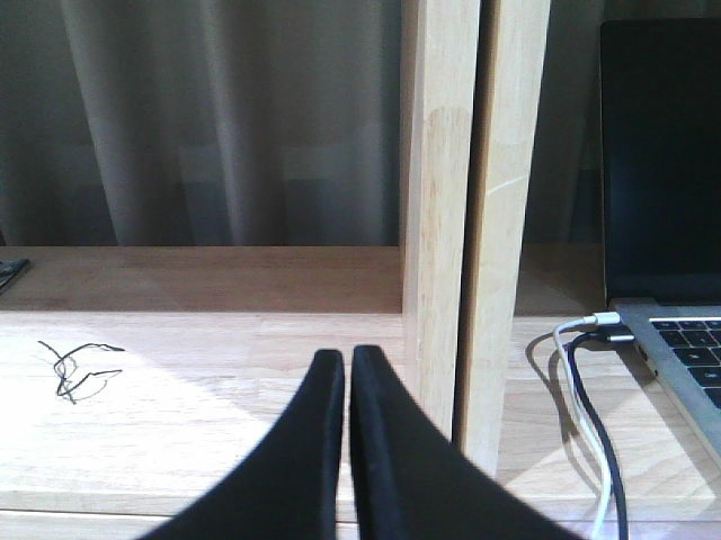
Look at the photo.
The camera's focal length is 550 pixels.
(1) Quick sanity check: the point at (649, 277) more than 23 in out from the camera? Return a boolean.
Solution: False
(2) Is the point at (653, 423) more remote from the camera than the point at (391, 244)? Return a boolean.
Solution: False
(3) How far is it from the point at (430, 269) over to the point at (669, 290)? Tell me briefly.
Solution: They're about 11.6 in apart.
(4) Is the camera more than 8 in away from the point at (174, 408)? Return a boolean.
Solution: True
